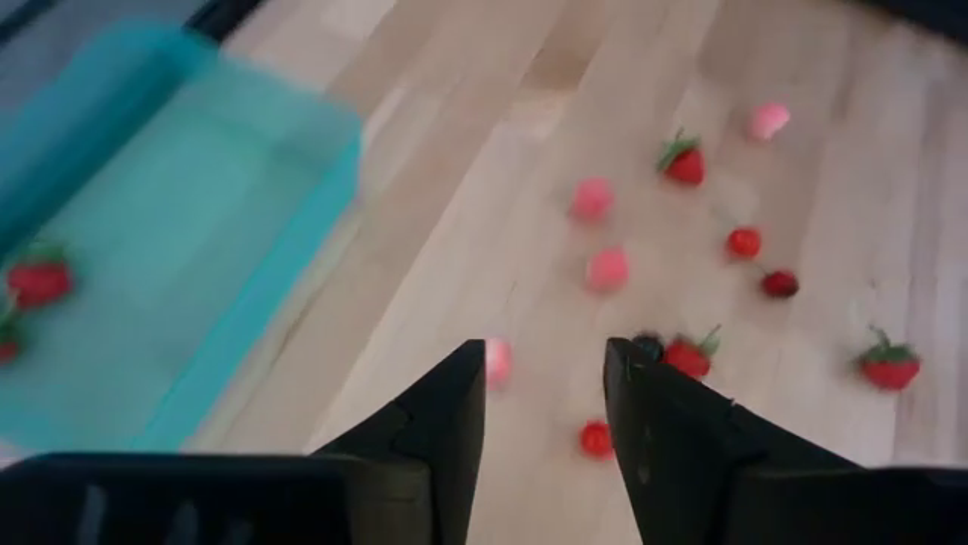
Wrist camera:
If someone blew on the teal tupperware at (167,259) from the side facing the middle of the photo, which way would it drift in the image, right or left?
=> Left.
Would a gripper entering from the right border of the photo reach the fruits at (37,283) sooner than one entering from the left border?
=> No.
